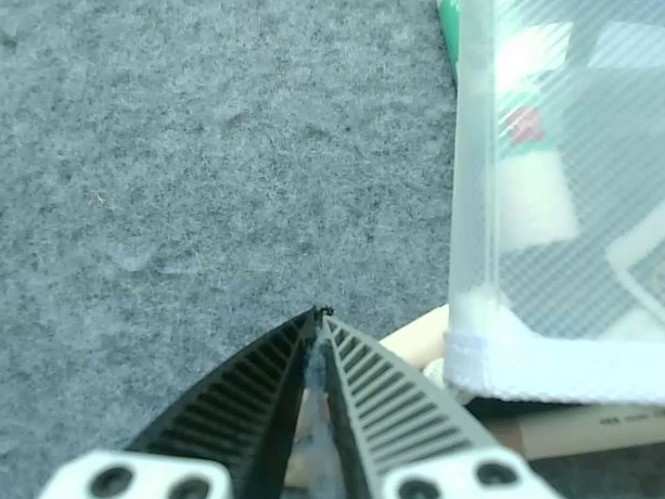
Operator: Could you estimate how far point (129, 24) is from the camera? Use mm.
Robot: The depth is 160 mm.
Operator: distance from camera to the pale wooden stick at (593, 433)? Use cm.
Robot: I'd estimate 11.8 cm.
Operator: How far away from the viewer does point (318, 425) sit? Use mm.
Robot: Point (318, 425) sits about 120 mm away.
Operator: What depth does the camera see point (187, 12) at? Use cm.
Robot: It's about 15.6 cm away.
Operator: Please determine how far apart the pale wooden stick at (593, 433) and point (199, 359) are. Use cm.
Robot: About 10.5 cm.
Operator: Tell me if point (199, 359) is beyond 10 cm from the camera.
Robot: Yes.
